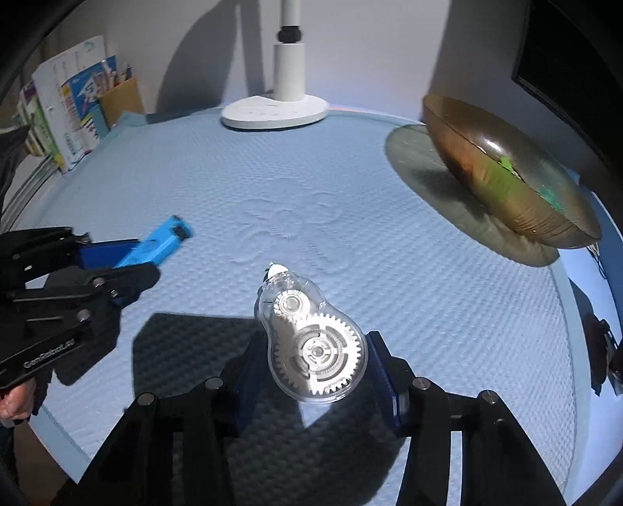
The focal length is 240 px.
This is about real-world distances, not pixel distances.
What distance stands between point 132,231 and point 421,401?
22.3 cm

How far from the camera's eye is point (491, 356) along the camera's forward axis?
114 millimetres

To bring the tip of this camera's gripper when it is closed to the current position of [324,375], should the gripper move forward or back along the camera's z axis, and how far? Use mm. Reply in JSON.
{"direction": "back", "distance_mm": 30}

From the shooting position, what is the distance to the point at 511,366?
0.357ft

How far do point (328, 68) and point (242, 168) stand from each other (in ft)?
0.890

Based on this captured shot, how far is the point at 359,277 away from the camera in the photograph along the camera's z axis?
0.466 ft

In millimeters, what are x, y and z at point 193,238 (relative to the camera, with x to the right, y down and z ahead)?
(-86, -25, 154)

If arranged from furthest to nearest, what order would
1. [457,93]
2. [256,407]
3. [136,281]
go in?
[457,93], [136,281], [256,407]

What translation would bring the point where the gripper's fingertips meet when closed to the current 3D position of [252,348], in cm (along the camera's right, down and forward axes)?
(-2.8, -0.5, -3.2)

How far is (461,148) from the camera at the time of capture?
14.6 centimetres

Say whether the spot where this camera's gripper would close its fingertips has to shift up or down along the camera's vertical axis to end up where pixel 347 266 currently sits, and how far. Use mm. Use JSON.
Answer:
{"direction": "up", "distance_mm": 41}

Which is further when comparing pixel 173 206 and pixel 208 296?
pixel 173 206

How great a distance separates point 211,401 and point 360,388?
0.071 m

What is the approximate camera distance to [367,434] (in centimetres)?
9.3

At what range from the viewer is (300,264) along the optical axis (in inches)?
5.72

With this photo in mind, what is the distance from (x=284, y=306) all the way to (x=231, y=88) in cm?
45.0

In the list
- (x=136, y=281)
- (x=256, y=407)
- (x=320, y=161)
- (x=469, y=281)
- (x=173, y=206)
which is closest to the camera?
(x=256, y=407)

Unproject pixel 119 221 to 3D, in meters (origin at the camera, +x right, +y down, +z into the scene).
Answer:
(-0.181, -0.048, 0.164)

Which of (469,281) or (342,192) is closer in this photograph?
(469,281)

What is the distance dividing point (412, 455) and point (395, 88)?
1.482 ft

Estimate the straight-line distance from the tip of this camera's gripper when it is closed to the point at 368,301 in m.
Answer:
0.036

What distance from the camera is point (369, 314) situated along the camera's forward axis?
0.422 ft

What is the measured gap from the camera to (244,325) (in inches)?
4.80

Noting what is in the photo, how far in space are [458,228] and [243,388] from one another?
0.191 meters

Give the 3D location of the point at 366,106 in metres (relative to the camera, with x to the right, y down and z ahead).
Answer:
(0.091, -0.293, 0.338)

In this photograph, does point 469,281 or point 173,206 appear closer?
point 469,281

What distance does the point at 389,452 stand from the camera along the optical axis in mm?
88
